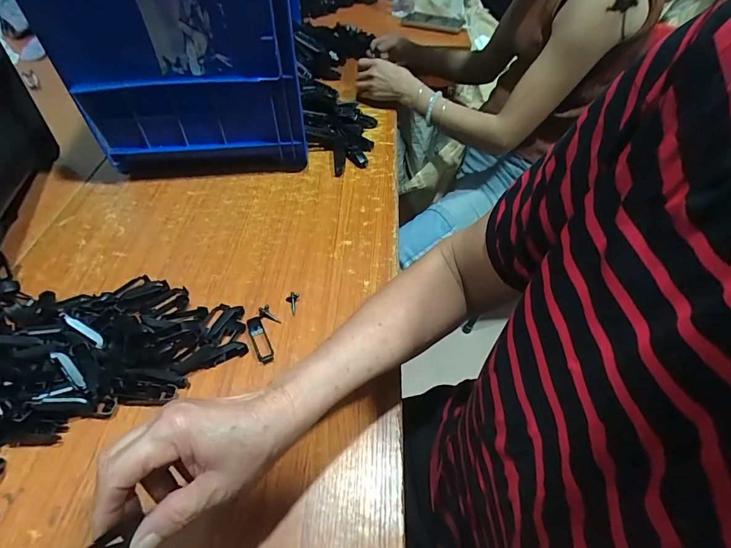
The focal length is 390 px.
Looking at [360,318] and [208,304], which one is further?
[208,304]

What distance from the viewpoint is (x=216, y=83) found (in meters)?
0.51

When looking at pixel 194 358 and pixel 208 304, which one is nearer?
pixel 194 358

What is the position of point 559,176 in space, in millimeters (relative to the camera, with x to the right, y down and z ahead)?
(128, -64, 255)

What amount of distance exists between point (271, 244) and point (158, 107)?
241 mm

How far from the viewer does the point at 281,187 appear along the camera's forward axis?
2.005 ft

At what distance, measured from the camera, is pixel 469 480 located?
324mm

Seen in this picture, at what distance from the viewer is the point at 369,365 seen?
32.4 centimetres

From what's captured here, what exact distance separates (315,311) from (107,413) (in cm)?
23.2

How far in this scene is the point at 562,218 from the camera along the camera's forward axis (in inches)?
10.09

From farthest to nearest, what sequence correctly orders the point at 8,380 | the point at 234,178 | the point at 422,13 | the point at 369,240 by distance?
the point at 422,13 → the point at 234,178 → the point at 369,240 → the point at 8,380

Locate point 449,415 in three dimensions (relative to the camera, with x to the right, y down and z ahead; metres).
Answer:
(0.101, 0.171, 0.468)

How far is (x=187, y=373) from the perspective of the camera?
1.344 ft

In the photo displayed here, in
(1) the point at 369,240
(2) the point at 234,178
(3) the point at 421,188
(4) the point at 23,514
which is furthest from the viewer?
(3) the point at 421,188

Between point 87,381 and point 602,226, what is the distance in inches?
18.04

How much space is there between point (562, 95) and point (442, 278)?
1.583ft

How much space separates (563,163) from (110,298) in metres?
0.49

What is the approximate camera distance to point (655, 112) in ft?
0.65

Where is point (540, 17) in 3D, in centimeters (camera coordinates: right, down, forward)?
(27.9, -40.9, 61.7)

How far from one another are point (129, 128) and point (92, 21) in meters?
0.13

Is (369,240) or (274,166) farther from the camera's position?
(274,166)

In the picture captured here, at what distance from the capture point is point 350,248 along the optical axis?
21.00 inches

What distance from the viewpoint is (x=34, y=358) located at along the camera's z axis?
0.39 m
